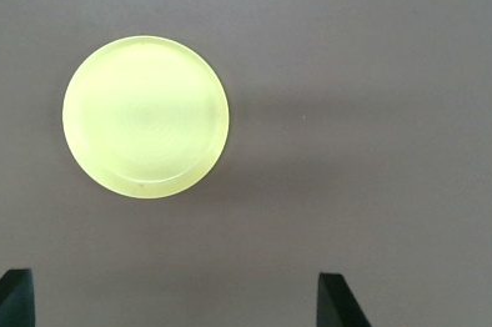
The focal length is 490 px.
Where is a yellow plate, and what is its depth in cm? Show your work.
Position in the image: (146, 104)
Edges: (63, 117), (229, 117)
Span in pixels = 229 - 63 = 166 px
Real span ~ 18.8 cm
Depth = focal length * real span / span in pixels = 490 * 18.8 / 166 = 55.5 cm
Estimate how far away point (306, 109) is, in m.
0.558
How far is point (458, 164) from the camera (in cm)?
56.9
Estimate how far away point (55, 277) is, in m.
0.591
